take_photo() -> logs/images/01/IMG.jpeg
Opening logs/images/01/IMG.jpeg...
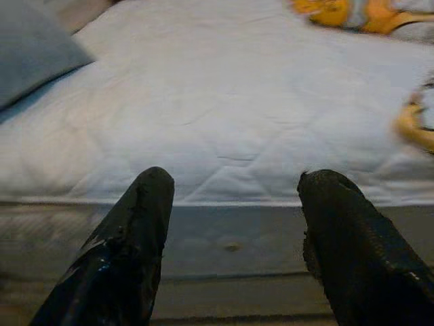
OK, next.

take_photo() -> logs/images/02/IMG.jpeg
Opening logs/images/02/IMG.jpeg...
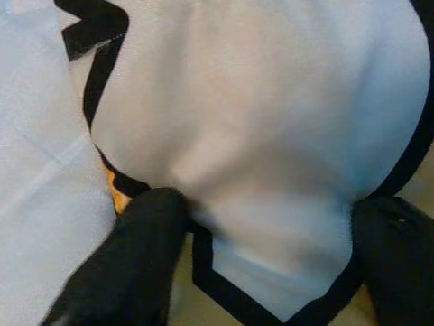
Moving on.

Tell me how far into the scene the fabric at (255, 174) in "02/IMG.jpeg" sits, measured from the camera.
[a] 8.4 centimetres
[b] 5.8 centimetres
a

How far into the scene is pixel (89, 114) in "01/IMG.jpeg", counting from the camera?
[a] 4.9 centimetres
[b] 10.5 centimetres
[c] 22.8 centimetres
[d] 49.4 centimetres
d

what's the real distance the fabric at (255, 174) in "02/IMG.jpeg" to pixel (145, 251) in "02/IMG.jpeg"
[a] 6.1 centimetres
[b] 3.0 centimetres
b

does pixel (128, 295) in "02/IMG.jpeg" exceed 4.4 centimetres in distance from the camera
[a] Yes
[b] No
a

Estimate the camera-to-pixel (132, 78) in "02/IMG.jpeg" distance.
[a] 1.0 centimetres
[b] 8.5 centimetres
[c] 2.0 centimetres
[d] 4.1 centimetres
b

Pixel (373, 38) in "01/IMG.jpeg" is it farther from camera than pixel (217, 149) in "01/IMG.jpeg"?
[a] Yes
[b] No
a

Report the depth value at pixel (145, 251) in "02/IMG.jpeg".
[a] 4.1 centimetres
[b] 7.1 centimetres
b

